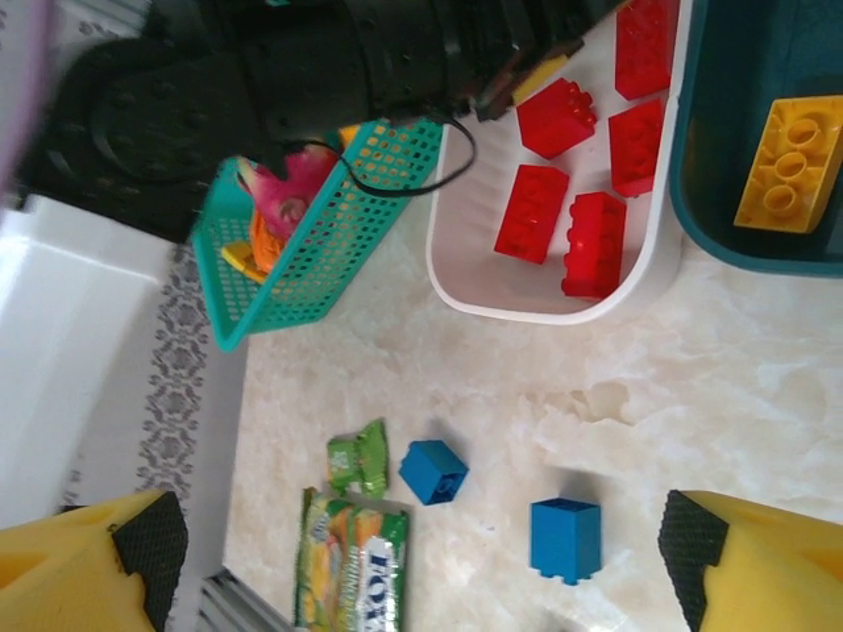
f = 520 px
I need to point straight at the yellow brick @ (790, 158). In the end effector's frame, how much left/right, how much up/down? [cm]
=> right: 17.9 centimeters; up: 3.6 centimeters
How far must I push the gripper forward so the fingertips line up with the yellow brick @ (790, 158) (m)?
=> 0.188 meters
